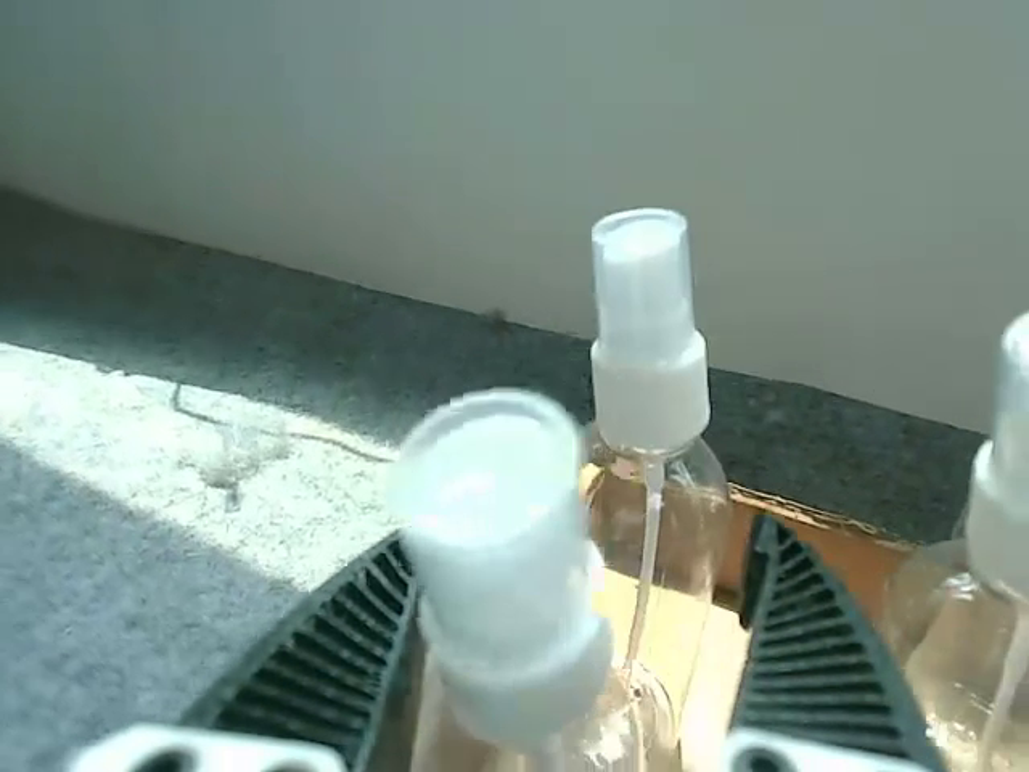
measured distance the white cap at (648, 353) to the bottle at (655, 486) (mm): 31
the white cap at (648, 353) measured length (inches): 2
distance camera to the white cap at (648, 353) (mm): 131
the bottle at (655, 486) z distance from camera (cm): 15
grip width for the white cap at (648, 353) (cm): 2
